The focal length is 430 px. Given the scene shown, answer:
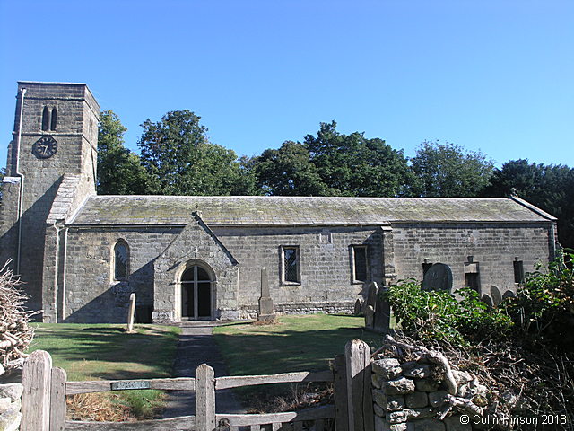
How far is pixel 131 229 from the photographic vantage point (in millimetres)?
21547

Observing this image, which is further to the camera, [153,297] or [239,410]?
[153,297]

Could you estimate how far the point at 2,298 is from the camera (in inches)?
242

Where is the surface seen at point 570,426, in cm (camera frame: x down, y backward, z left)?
(278, -566, -374)

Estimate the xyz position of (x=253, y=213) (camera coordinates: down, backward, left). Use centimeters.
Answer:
(-12, -2392, 187)

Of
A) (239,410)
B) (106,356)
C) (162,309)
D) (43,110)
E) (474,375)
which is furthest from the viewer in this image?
(43,110)

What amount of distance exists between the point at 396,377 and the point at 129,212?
20.0 metres

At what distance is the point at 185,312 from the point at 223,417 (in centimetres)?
1649

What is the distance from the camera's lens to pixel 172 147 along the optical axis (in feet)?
129

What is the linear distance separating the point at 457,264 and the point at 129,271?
17.9 m

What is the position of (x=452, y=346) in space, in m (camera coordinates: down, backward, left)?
(1.84, -6.05, -2.33)

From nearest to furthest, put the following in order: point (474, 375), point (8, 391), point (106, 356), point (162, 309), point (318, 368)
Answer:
point (8, 391) < point (474, 375) < point (318, 368) < point (106, 356) < point (162, 309)

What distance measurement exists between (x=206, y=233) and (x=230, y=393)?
12.7 metres

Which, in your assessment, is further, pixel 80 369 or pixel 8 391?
pixel 80 369

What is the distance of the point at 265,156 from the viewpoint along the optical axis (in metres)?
48.6

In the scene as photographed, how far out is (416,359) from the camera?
18.0 ft

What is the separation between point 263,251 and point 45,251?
10.6 meters

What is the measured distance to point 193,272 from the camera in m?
21.1

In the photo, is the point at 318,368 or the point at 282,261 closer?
the point at 318,368

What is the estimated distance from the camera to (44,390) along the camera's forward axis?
16.3 ft

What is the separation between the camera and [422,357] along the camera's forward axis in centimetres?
548

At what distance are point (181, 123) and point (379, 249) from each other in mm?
24970

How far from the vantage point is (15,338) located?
630 cm
